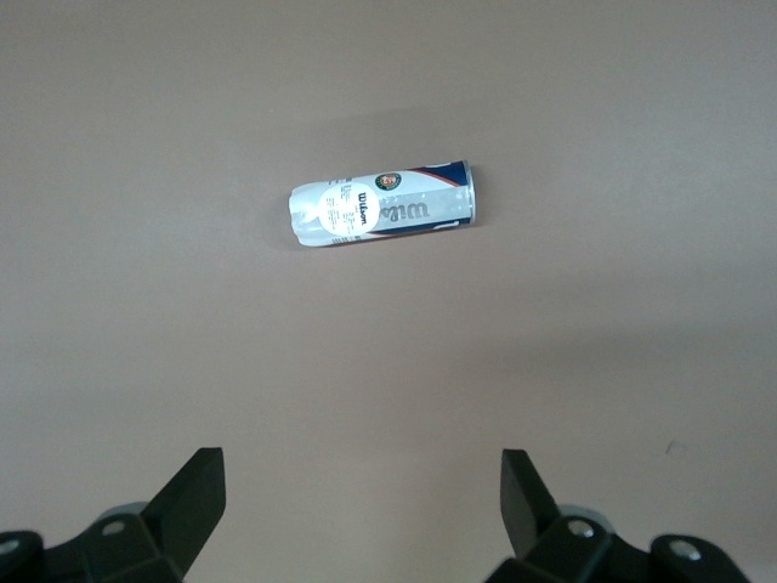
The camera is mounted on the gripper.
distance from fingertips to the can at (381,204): 40.0 cm
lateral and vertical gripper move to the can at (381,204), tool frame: left: 0.2 cm / up: 13.3 cm
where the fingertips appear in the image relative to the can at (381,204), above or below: below
